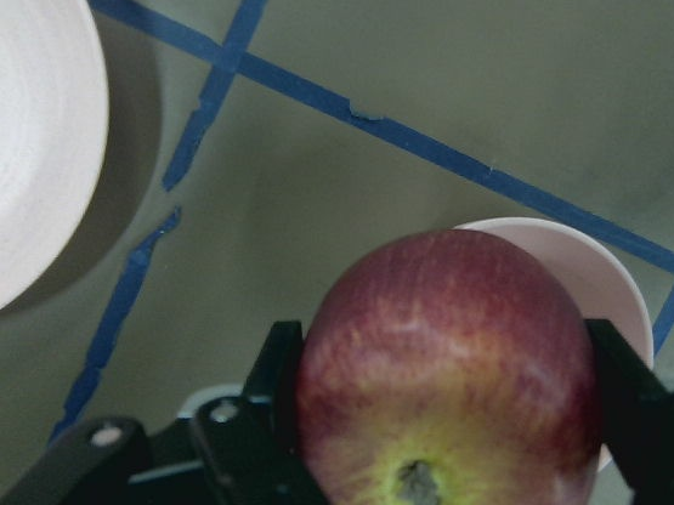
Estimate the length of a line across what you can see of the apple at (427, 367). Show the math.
Physical span ≈ 6.7 cm
Opposite edges: (300, 367), (593, 367)
Span in the image = 593 - 300 = 293 px
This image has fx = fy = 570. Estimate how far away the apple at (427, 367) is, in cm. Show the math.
Depth = focal length × physical span / span in the image = 570 × 6.7 / 293 = 13.0 cm
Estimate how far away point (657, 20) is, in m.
0.264
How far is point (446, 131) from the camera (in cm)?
25.8
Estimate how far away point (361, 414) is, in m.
0.120
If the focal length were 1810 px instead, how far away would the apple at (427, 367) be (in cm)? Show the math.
Depth = focal length × physical span / span in the image = 1810 × 6.7 / 293 = 41.4 cm
